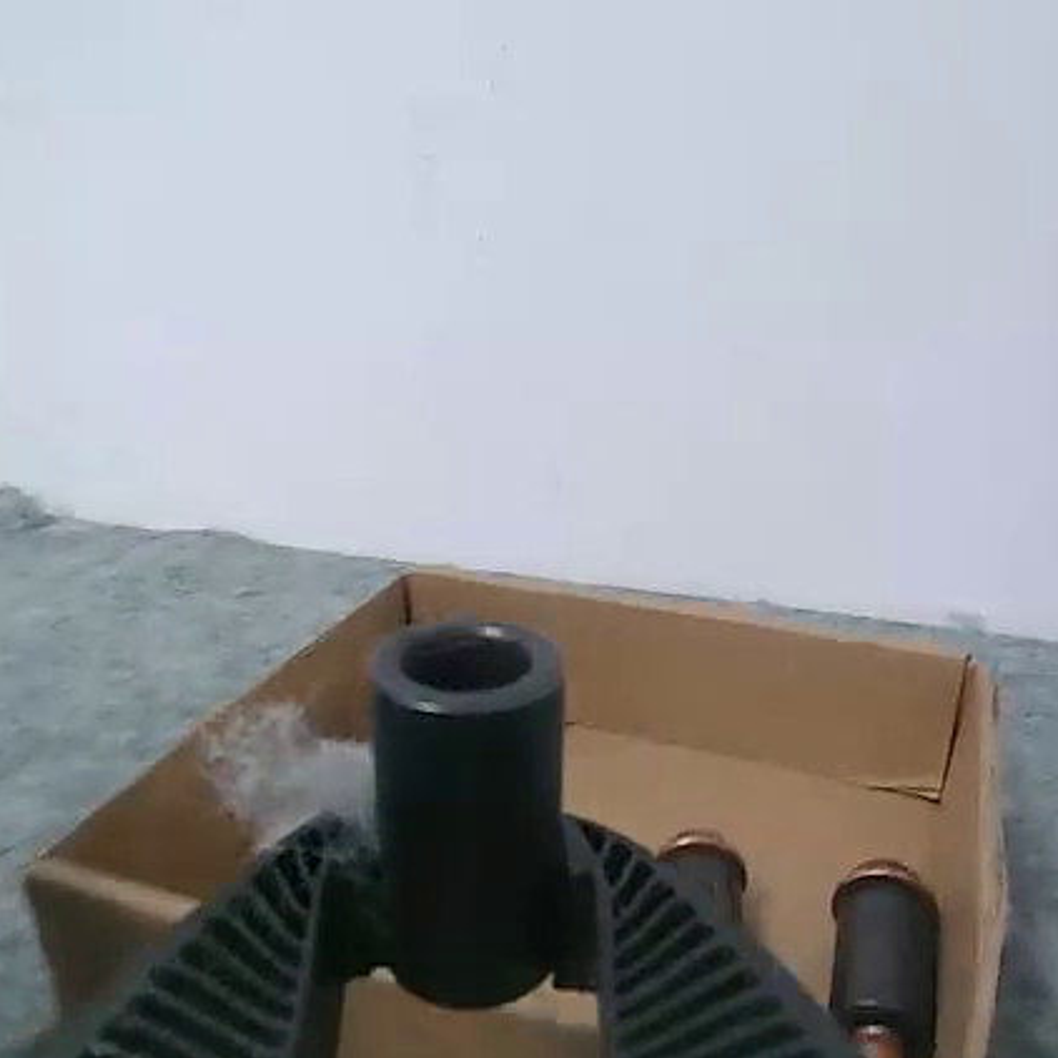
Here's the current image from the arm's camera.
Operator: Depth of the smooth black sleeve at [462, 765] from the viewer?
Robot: 10.5 cm
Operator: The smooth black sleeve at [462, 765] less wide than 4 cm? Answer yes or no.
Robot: yes
